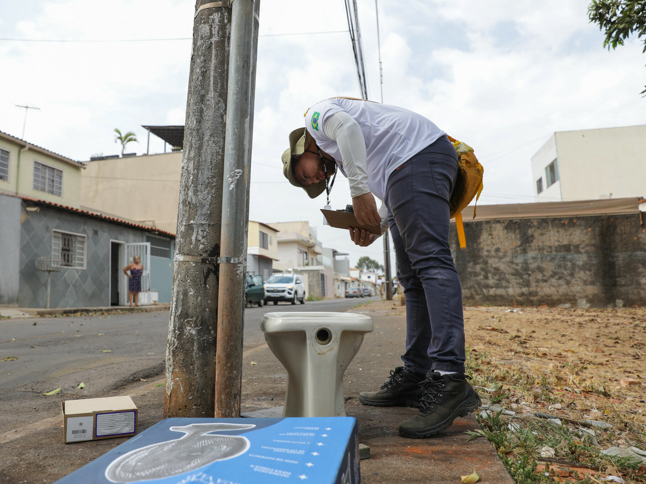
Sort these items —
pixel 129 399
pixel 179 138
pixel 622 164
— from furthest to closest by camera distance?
pixel 179 138 → pixel 622 164 → pixel 129 399

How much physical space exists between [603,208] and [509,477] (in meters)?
9.46

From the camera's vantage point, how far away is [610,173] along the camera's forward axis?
22.5 m

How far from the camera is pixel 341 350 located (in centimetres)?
152

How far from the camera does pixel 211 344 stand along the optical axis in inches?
67.6

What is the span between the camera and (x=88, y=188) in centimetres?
2535

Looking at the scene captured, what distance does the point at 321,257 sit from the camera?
52752mm

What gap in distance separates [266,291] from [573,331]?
50.5ft

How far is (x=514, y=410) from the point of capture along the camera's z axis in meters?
2.16

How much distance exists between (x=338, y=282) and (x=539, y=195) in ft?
123

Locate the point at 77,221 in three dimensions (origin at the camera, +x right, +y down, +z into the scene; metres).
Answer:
(-7.64, -0.65, 14.19)

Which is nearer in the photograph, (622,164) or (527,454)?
(527,454)

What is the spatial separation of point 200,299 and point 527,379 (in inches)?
84.0

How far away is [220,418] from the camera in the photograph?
4.02 ft

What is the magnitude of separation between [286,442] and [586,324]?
625cm

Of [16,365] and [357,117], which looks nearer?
[357,117]

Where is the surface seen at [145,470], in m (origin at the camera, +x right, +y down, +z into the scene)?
(-0.33, 0.42, 0.85)

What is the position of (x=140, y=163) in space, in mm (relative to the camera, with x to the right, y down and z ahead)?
(-9916, -4248, 24761)

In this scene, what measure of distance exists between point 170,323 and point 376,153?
1082 millimetres

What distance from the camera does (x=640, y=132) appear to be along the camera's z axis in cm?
2217

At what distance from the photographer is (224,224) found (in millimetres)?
1673

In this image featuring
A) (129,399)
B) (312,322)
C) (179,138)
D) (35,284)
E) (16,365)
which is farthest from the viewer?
(179,138)

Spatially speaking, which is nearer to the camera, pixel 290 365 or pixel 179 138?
pixel 290 365
